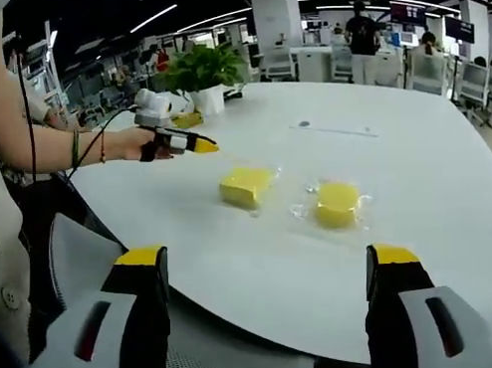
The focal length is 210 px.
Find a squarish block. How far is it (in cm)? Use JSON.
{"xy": [246, 186], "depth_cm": 40.2}
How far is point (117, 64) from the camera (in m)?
4.401
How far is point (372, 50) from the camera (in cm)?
237.0
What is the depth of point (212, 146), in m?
0.435
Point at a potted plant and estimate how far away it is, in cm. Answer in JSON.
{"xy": [203, 69], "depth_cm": 75.3}
